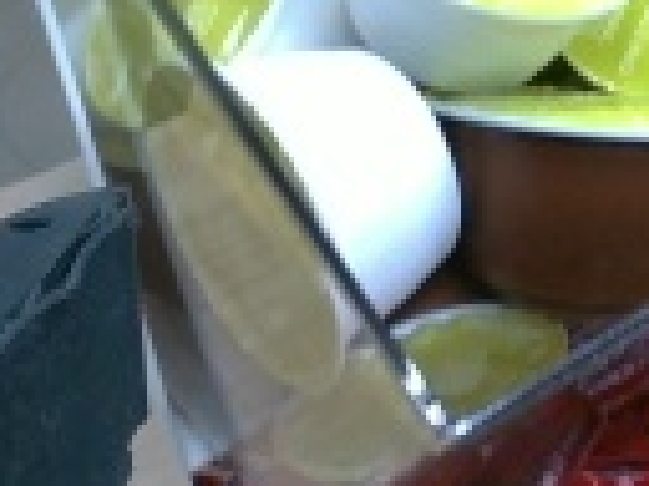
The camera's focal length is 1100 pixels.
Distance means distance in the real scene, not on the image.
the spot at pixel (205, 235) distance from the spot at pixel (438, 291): 38mm
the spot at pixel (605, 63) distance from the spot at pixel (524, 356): 57mm
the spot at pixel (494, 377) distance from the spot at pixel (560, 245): 26mm
